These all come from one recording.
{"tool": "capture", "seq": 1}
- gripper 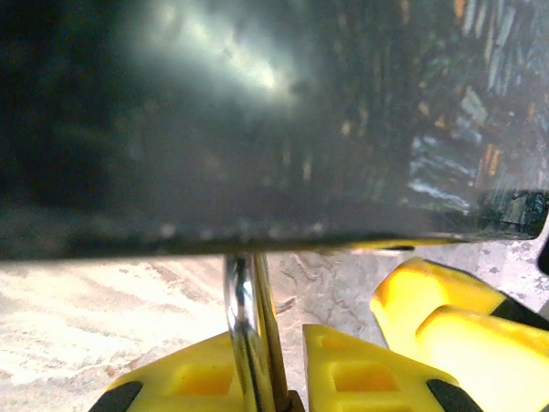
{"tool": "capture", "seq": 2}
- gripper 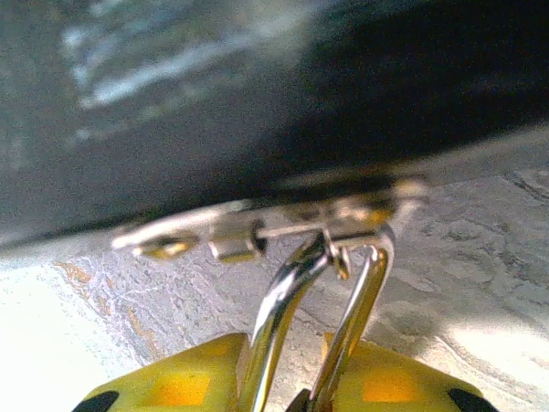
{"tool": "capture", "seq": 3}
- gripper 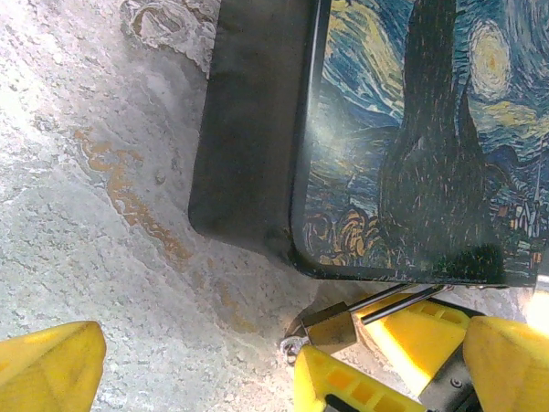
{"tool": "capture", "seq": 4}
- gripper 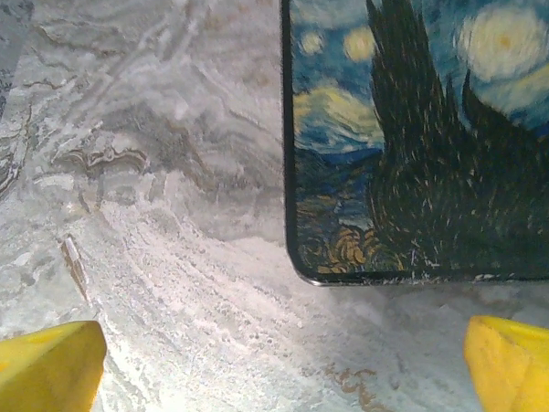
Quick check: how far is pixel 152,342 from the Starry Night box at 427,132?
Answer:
Roughly 206 mm in a straight line.
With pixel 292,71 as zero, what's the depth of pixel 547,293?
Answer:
By about 29 mm.
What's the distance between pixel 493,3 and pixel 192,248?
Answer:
approx 207 mm
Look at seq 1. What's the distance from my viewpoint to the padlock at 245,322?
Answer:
Approximately 55 mm.
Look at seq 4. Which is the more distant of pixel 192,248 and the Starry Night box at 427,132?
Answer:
Pixel 192,248 is deeper.
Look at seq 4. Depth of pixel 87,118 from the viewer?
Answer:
That's 294 mm.
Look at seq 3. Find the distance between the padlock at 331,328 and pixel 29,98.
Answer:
It's about 171 mm.
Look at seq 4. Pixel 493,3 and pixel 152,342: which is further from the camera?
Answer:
That's pixel 152,342.
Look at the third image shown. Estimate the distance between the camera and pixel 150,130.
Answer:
Around 157 mm.
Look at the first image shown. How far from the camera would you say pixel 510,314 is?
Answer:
Maybe 151 mm.
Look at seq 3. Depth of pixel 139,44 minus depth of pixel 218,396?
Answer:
That's about -26 mm.
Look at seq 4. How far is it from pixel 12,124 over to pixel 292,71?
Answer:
approx 288 mm
